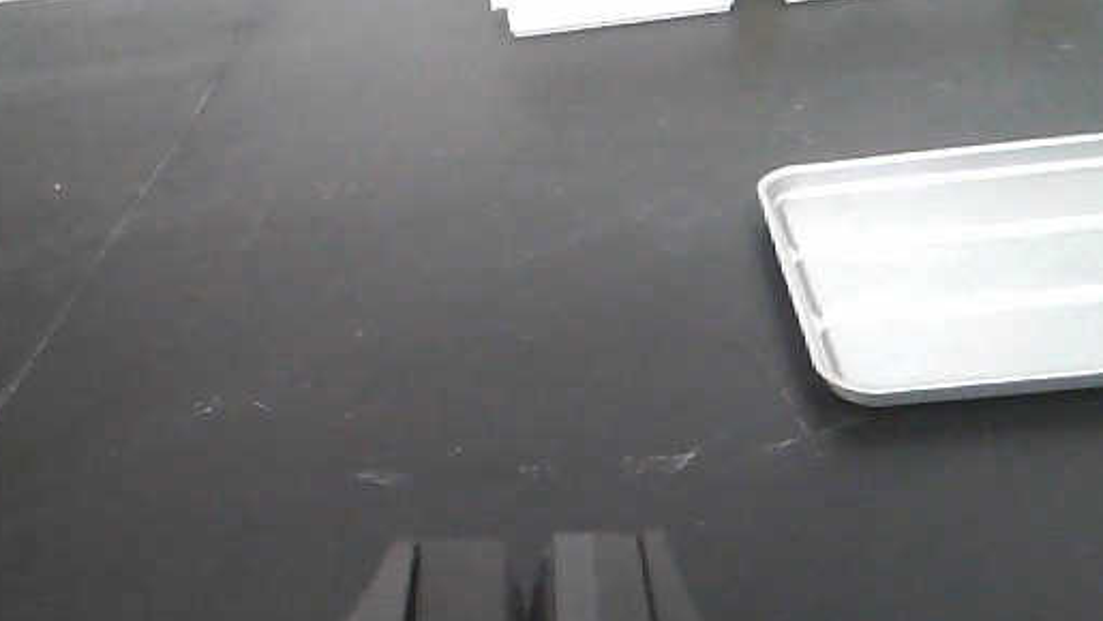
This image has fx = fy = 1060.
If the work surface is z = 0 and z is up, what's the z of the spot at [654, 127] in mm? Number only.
0
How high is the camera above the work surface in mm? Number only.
224
